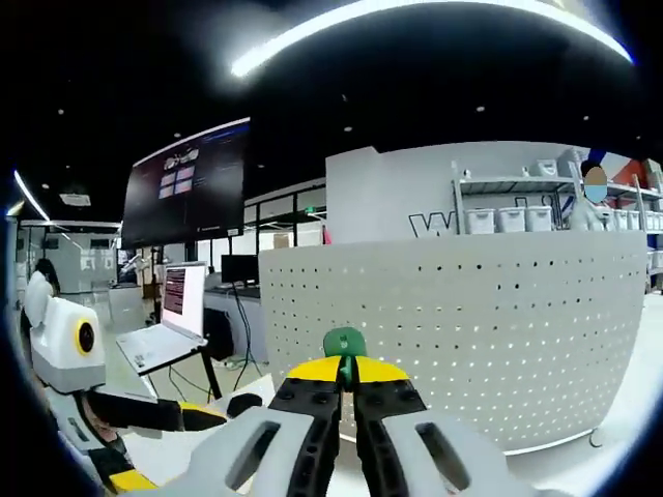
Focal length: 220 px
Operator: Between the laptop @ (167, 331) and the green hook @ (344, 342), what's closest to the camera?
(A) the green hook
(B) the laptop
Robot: (A) the green hook
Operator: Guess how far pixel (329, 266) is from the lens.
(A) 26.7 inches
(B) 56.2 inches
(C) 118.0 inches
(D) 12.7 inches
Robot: (D) 12.7 inches
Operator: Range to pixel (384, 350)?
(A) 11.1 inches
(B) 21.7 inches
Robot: (A) 11.1 inches
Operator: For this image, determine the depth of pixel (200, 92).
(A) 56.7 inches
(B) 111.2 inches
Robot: (A) 56.7 inches
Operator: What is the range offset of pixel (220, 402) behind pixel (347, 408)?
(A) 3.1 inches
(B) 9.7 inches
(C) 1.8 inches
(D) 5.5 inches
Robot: (A) 3.1 inches
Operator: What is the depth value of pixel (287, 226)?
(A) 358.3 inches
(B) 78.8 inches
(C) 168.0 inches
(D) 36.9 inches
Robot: (C) 168.0 inches
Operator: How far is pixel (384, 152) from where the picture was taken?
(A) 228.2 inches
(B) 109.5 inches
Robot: (B) 109.5 inches
